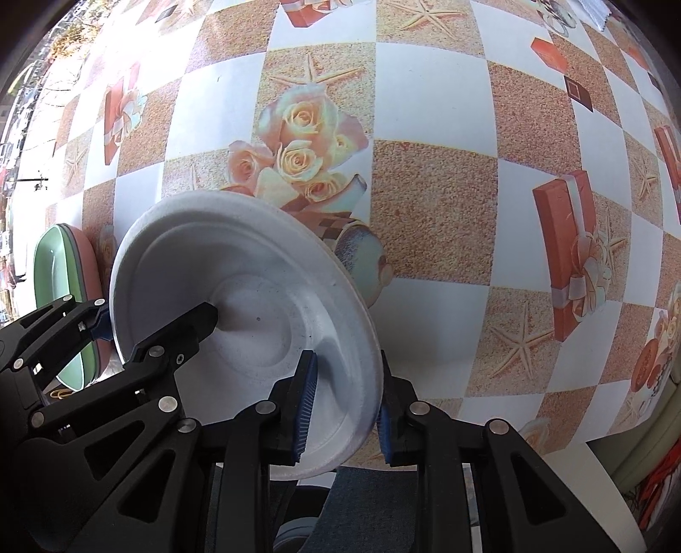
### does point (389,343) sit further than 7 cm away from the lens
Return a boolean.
true

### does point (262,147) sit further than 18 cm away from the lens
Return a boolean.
false

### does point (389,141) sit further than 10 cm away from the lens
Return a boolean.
true

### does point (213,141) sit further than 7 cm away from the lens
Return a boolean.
true

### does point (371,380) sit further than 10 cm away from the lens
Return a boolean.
false

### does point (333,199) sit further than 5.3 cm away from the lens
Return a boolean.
true

